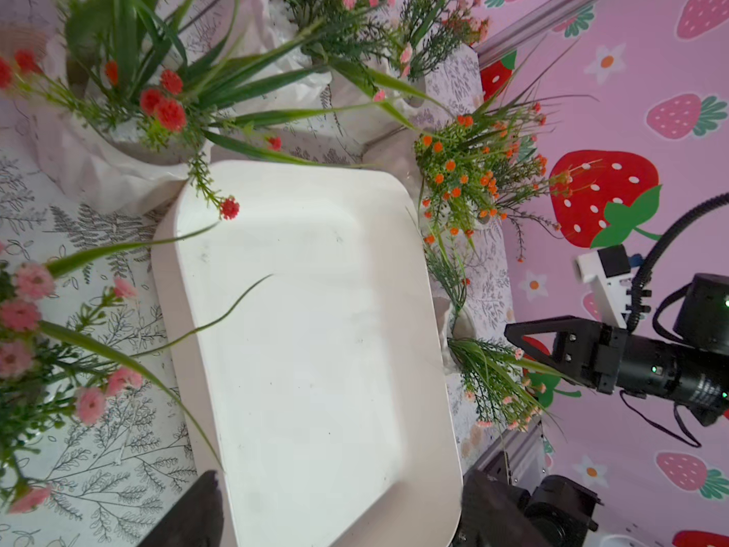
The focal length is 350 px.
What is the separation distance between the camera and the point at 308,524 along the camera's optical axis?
1.010 feet

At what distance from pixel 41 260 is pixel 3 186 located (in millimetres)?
44

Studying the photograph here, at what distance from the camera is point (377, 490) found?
0.375 metres

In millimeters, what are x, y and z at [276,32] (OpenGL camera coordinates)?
(-67, 166, -258)

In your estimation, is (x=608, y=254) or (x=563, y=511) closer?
(x=608, y=254)

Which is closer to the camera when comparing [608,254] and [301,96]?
[301,96]

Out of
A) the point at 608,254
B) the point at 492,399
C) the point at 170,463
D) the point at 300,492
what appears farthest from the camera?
the point at 608,254

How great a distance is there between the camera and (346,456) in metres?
0.349

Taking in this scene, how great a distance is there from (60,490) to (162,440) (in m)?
0.058

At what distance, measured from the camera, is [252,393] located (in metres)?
0.284

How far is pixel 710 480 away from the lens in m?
0.601

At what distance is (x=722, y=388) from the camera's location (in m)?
0.341

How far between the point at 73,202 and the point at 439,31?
0.357 m

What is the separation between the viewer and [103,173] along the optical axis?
180 millimetres

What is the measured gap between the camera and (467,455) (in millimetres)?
525

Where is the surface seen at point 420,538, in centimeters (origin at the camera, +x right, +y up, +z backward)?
(5.6, -25.4, -34.7)

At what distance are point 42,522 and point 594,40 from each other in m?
0.929

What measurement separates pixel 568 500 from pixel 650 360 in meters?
0.241

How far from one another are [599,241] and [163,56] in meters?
0.742

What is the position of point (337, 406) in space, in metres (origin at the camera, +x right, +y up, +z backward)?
(-0.029, -0.128, -0.348)

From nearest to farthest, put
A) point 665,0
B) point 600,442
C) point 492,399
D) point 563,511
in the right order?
point 492,399
point 563,511
point 665,0
point 600,442

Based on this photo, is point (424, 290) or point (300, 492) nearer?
point (300, 492)

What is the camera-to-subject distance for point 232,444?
0.266 metres
